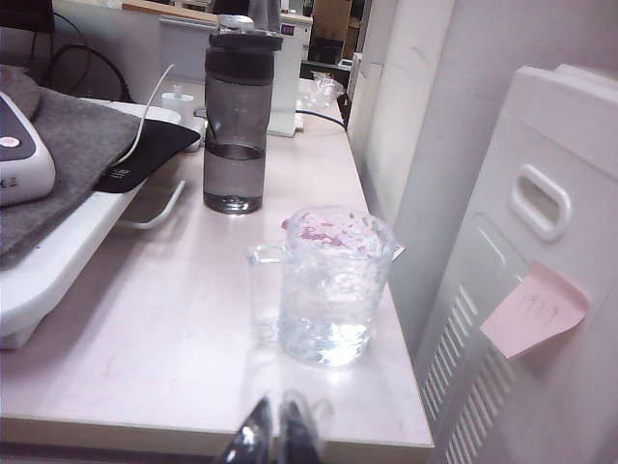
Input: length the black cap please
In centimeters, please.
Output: 6.6 cm
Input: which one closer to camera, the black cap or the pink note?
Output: the pink note
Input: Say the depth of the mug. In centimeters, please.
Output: 28.7 cm
